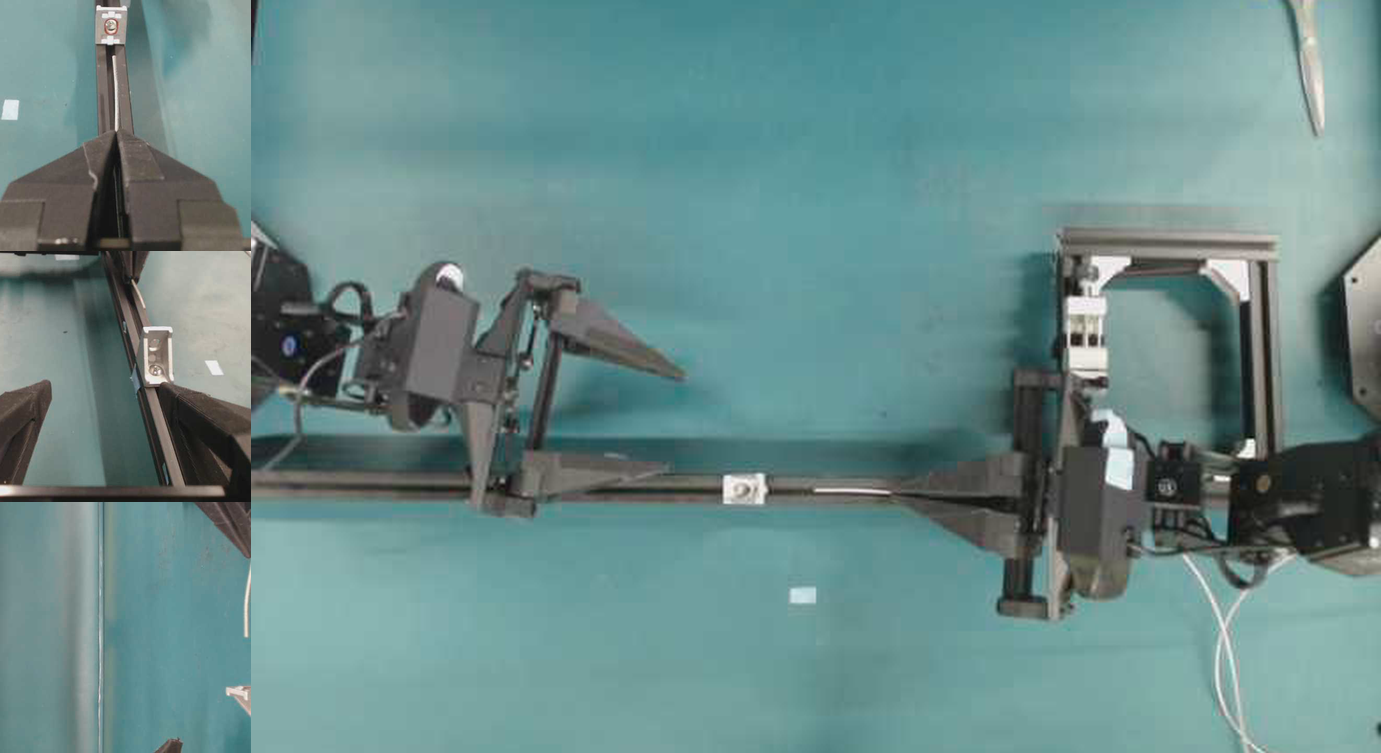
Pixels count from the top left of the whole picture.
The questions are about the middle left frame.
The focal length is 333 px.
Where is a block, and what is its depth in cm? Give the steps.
Pixel: (156, 355)
Edge pixels: (153, 326), (155, 386)
Span in pixels = √((155 - 153)² + (386 - 326)²) = 60 px
Actual span ≈ 3.8 cm
Distance = focal length × actual span / span in pixels = 333 × 3.8 / 60 = 21.1 cm
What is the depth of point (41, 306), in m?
0.333
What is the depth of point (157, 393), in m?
0.214
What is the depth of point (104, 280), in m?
0.379
